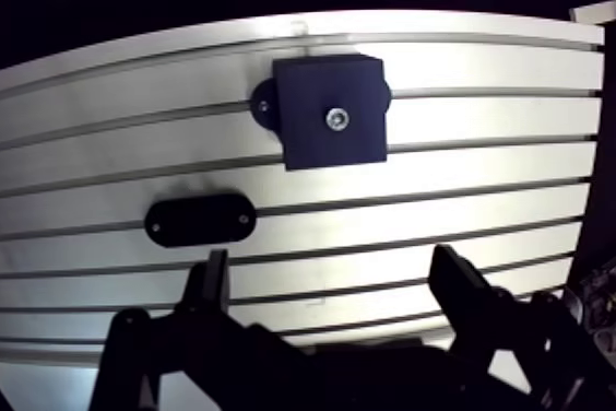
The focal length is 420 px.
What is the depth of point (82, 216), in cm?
38.9
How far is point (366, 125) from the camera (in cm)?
28.0
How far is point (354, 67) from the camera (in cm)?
26.3
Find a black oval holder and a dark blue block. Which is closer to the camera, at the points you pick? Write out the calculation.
Black oval holder: at (198, 219), depth ≈ 37.4 cm
Dark blue block: at (330, 108), depth ≈ 27.6 cm
Comparison: 27.6 < 37.4
Closer: dark blue block
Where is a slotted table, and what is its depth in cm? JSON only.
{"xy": [473, 186], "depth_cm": 37.4}
